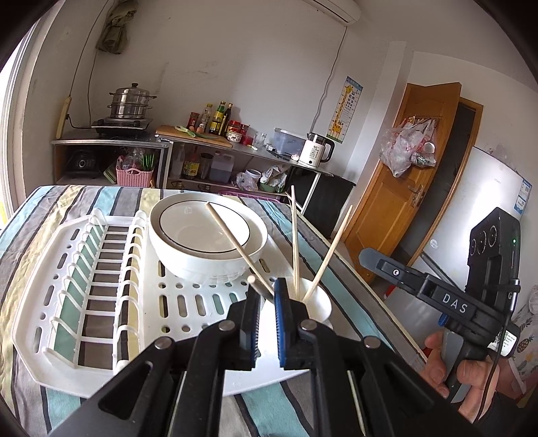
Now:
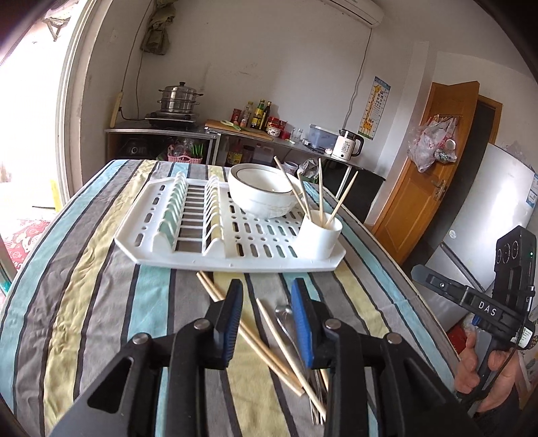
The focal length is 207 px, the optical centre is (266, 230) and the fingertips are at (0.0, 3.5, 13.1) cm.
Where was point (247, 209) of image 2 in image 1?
[181, 276]
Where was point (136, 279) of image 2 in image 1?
[46, 404]
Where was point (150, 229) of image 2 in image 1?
[48, 318]
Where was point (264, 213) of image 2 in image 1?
[205, 281]
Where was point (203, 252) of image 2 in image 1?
[114, 369]
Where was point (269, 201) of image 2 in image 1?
[209, 270]
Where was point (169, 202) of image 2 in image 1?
[75, 266]
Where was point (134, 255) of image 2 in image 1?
[32, 370]
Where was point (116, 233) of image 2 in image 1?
[14, 325]
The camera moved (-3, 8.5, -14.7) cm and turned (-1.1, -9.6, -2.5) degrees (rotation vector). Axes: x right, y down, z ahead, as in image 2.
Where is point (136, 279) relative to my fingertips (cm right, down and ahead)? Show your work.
Match in image 1: (46, 404)
Lens distortion: too large to triangulate
Depth ≈ 22.4 cm
Right of the camera ≈ -16.8 cm
Down from the camera ≈ 6.3 cm
Offset = (right, down, depth) - fingertips = (-16.8, 6.3, 22.4) - (0.0, 3.5, 13.1) = (-16.8, 2.8, 9.3) cm
Is that point where the fingertips would close? no
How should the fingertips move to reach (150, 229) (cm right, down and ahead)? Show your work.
Match in image 1: (48, 318)
Lens distortion: too large to triangulate
Depth ≈ 29.4 cm
Right of the camera ≈ -18.4 cm
Down from the camera ≈ -0.3 cm
Offset = (right, down, depth) - fingertips = (-18.4, -0.3, 29.4) - (0.0, 3.5, 13.1) = (-18.4, -3.8, 16.3) cm
Is that point where the fingertips would close? no
